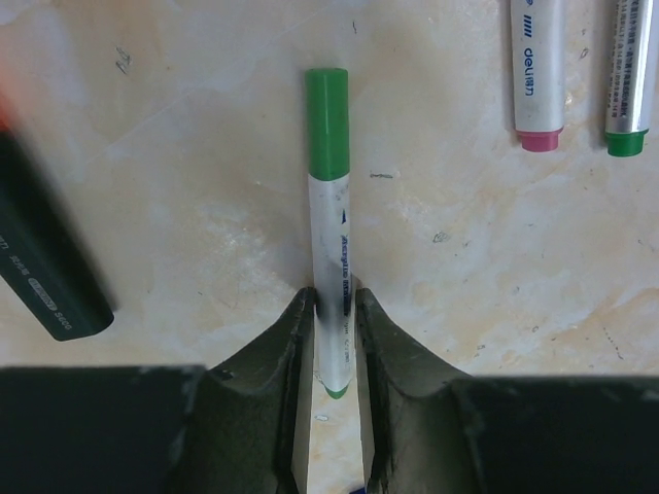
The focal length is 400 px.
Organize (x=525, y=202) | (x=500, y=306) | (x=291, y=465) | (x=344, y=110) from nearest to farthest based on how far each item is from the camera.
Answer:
1. (x=291, y=465)
2. (x=344, y=110)
3. (x=525, y=202)
4. (x=500, y=306)

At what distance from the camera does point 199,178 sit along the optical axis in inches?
5.11

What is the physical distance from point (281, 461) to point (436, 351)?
11.3cm

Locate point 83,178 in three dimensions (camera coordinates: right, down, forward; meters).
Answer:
(-0.082, -0.023, 0.130)

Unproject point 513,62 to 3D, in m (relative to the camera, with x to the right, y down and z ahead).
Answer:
(0.050, -0.052, 0.111)

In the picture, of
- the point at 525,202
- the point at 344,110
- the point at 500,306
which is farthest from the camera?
the point at 500,306

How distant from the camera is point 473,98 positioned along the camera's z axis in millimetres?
118

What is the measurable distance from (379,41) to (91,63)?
0.270ft

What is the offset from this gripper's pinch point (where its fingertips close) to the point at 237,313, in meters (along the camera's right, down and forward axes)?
(-0.039, 0.006, 0.006)

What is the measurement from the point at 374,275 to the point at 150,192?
8.2cm

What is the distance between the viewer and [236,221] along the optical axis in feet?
0.45

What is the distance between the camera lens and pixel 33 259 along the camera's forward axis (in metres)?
0.13

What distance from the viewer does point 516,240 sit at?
14.0cm

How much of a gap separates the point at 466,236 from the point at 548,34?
0.06m

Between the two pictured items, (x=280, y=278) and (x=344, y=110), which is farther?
(x=280, y=278)

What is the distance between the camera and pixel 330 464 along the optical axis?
0.20m

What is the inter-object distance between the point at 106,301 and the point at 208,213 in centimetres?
5.7

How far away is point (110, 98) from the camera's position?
0.388ft

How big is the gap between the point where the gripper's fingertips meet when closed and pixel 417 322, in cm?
3.4

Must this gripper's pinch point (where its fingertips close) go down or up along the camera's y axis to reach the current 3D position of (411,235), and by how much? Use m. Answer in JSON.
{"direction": "up", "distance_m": 0.023}

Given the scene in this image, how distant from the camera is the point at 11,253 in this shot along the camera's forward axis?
127 millimetres

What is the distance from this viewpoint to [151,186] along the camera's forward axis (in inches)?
5.17

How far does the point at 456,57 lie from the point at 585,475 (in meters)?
0.11

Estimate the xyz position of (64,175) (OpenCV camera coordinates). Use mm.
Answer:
(-88, -23, 129)

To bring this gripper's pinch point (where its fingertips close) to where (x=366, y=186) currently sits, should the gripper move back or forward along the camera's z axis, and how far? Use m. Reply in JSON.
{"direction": "back", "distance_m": 0.018}

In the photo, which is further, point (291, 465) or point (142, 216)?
point (142, 216)

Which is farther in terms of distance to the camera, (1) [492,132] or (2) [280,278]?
(2) [280,278]
